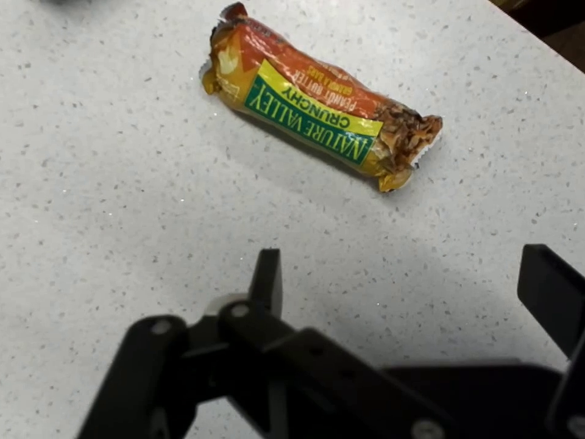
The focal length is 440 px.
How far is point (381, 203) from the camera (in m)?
0.25
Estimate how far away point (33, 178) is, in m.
0.25
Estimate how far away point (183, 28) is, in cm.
23.7
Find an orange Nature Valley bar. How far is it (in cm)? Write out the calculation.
Position in the image: (313, 109)
Endpoints: (209, 41), (419, 160)
Span in pixels = sqrt((419 - 209)^2 + (160 - 41)^2) = 241 px
Physical span: about 11.9 cm
Depth = focal length * physical span / span in pixels = 440 * 11.9 / 241 = 21.7 cm
